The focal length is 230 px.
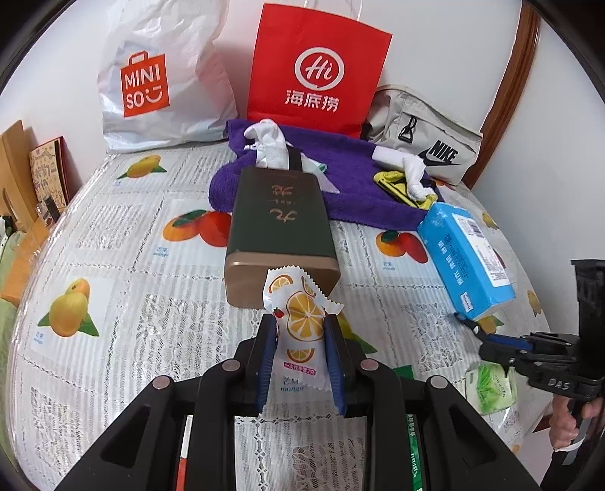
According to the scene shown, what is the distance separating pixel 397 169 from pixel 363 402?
0.39 meters

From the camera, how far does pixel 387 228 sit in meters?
0.29

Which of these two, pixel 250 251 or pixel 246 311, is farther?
pixel 246 311

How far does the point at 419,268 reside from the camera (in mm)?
266

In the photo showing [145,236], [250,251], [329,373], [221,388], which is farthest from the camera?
[145,236]

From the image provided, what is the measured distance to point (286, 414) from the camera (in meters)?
0.14

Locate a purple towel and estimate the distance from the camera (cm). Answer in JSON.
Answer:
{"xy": [359, 189], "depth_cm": 33.5}

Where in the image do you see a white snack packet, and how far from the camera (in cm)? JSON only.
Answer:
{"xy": [291, 295], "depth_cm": 12.4}

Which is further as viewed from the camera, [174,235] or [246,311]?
[174,235]

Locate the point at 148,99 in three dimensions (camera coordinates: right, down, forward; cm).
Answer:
(-21.8, -23.6, 22.1)

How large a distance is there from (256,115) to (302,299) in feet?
1.26

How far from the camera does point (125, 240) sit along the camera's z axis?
0.20m

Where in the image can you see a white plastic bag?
(159,76)

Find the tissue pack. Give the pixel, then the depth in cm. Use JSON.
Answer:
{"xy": [465, 257], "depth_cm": 22.0}

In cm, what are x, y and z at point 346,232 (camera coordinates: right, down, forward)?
(5.7, -3.5, 27.2)

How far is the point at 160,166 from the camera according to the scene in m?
0.29

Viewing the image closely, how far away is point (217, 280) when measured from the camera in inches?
7.84

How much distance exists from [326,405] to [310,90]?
446mm

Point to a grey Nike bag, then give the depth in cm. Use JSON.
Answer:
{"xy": [424, 144], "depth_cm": 40.3}

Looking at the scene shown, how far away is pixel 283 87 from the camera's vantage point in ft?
1.05

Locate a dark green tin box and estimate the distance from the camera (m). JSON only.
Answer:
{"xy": [282, 227], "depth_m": 0.167}

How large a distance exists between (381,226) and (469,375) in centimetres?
21.7

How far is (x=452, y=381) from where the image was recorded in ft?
0.58
